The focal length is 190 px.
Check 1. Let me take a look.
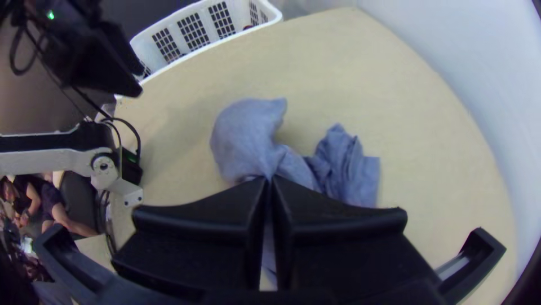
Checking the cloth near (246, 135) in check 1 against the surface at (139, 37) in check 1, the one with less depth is the cloth near (246, 135) in check 1.
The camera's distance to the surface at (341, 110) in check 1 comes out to 29.8 centimeters.
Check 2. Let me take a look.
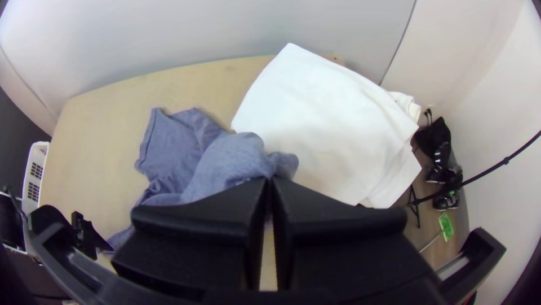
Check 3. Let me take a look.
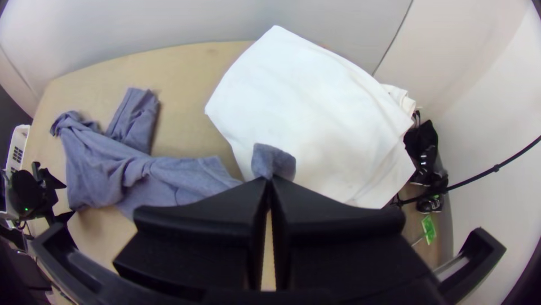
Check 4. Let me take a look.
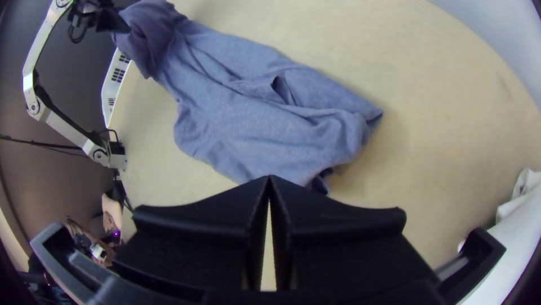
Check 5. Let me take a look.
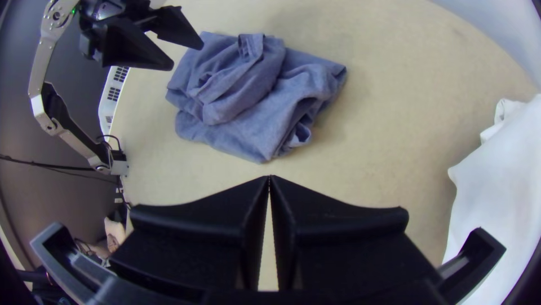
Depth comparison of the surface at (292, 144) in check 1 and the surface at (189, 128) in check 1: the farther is the surface at (189, 128) in check 1.
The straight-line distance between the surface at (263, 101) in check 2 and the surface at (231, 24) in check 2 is 30.8 centimeters.
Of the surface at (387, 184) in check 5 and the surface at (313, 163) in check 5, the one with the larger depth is the surface at (313, 163) in check 5.
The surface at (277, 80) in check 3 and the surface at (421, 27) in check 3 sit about 63.0 centimeters from each other.
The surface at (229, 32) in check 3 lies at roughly 50.4 centimeters from the camera.
